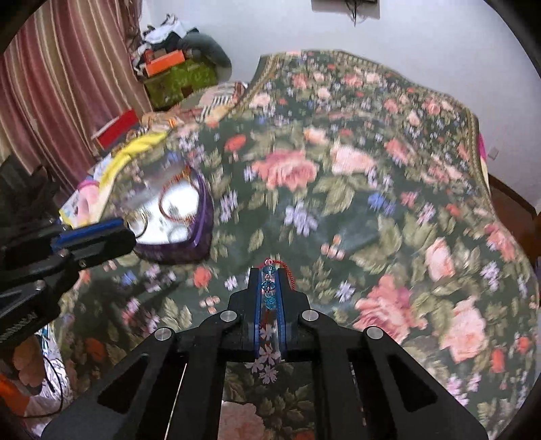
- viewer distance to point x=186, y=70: 1.124 metres
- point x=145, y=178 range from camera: 0.248 metres
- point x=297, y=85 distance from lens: 0.469 metres
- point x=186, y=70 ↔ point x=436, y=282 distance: 1.674 metres
